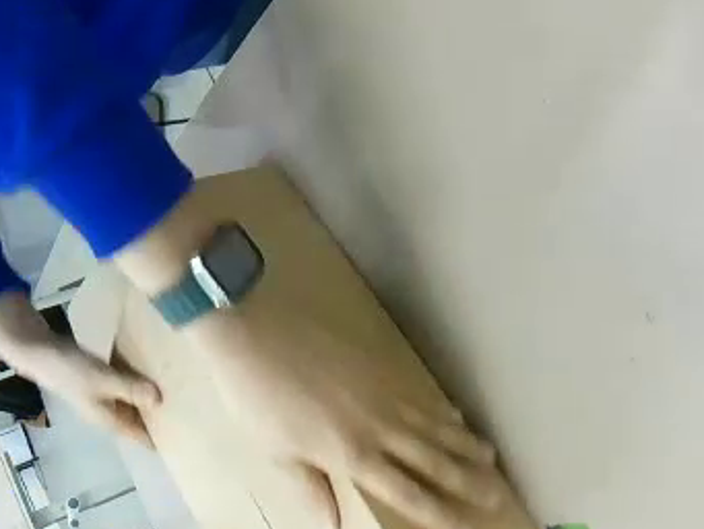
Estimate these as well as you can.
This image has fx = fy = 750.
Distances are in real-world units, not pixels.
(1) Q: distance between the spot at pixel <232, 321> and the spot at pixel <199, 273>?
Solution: 0.037 m
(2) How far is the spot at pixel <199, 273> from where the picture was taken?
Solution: 0.412 m
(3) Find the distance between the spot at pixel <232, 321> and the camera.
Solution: 0.430 m
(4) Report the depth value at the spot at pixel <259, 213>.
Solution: 0.534 m
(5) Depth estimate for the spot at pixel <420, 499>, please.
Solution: 0.426 m
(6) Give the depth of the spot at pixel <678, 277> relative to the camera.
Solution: 0.358 m
